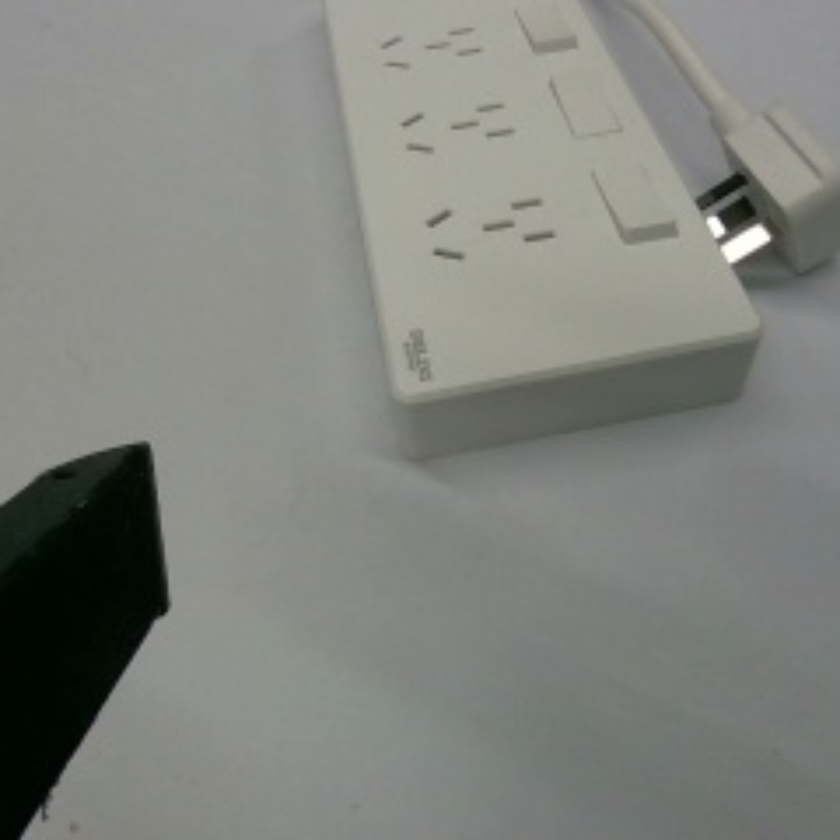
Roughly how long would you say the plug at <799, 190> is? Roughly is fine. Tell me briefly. Roughly 4 cm at its longest.
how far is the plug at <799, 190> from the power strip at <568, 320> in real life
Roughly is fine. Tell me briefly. 7 cm or so.
